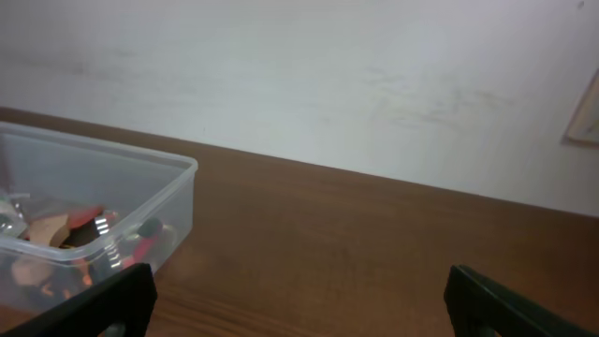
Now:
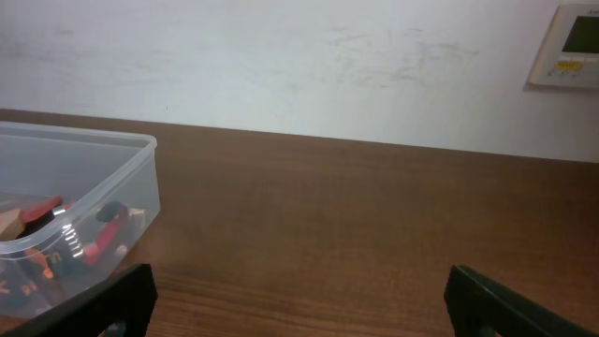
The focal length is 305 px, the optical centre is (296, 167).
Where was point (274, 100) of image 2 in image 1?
[306, 131]
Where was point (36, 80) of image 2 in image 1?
[90, 94]
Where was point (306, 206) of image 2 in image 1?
[330, 240]
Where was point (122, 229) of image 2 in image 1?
[155, 244]
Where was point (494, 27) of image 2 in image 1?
[531, 80]
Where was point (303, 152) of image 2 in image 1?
[330, 184]
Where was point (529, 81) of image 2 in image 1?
[567, 136]
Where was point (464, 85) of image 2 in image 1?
[497, 133]
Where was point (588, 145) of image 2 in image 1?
out of view
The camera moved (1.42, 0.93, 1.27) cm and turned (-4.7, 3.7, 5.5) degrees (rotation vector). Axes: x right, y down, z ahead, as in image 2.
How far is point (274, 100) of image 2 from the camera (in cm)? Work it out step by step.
Same point in image 1: (306, 131)
Lens distortion: small
Without the rotation = (306, 131) rotated by (4.7, -3.7, -5.5) degrees = (282, 105)
Disparity in x = 282 - 274 = 8 px, too small to triangulate
Estimated depth ≈ 60.8 cm
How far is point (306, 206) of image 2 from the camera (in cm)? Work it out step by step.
Same point in image 1: (330, 240)
Lens distortion: small
Without the rotation = (330, 240) rotated by (4.7, -3.7, -5.5) degrees = (315, 211)
Disparity in x = 315 - 306 = 9 px, too small to triangulate
Estimated depth ≈ 42.0 cm
